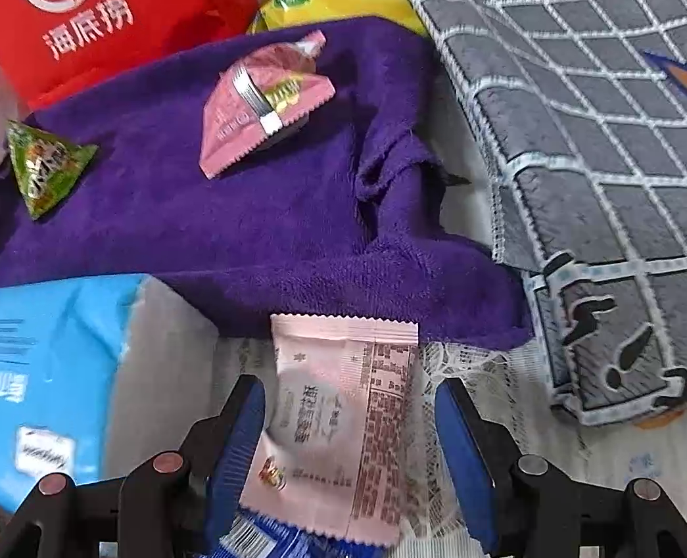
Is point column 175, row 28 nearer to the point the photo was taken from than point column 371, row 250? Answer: No.
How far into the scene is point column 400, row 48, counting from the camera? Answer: Roughly 20.3 centimeters from the viewpoint.
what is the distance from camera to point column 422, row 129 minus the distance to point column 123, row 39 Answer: Approximately -7.7 centimeters.
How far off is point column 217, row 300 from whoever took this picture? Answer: Somewhere near 13.9 centimeters.
